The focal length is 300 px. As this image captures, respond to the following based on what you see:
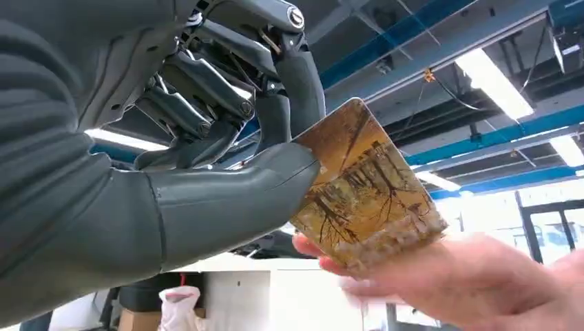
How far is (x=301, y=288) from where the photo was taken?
44.3cm

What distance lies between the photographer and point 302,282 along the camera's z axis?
1.467ft

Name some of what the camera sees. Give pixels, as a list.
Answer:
- card (365, 186)

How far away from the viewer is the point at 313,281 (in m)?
0.457
